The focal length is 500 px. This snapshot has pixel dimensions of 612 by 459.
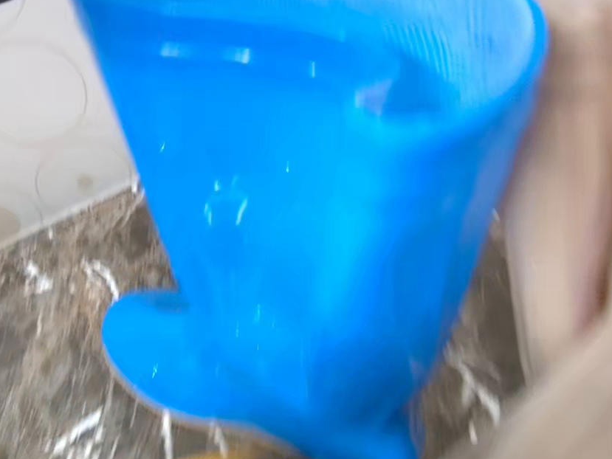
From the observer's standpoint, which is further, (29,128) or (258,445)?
(29,128)

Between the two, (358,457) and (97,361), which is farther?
(97,361)

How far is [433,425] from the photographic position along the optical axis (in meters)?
0.325

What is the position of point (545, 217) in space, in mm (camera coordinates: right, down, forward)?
(63, -3, 136)

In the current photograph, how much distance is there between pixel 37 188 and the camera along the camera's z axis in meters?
0.534

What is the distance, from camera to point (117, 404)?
362 millimetres

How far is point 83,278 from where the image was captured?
44.4 cm

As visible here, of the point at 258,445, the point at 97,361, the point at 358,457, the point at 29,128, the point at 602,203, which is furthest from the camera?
the point at 29,128

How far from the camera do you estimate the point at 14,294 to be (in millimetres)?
444

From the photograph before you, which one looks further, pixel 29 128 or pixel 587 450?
pixel 29 128

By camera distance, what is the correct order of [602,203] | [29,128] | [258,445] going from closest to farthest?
1. [602,203]
2. [258,445]
3. [29,128]

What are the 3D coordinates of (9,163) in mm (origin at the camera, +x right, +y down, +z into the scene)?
(-314, -65, 503)

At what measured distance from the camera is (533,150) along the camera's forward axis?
5.19 inches

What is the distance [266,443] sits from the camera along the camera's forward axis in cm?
33.1

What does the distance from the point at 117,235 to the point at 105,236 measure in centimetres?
1.3

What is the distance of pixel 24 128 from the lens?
0.489m

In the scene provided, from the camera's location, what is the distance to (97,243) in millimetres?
470

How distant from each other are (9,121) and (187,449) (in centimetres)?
35.5

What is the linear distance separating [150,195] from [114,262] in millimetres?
288

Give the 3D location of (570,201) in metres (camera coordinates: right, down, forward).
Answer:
(0.068, -0.007, 0.133)

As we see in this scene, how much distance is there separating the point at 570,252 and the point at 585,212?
1.0 centimetres

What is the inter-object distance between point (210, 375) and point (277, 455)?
74 millimetres

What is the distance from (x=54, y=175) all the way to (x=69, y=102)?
8.5 centimetres
